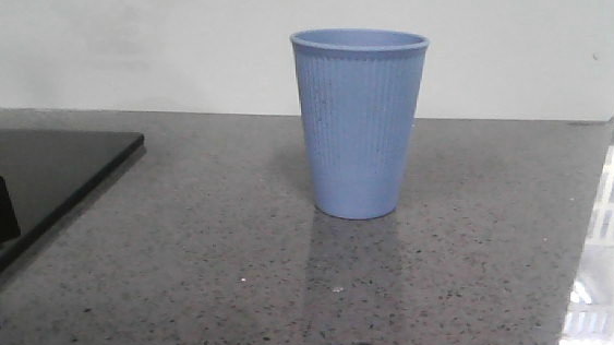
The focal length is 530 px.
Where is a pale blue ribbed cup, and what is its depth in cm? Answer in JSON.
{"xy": [358, 121], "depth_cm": 29.9}
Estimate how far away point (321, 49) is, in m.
0.282
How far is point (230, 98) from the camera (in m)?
0.551
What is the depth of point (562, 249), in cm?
31.5
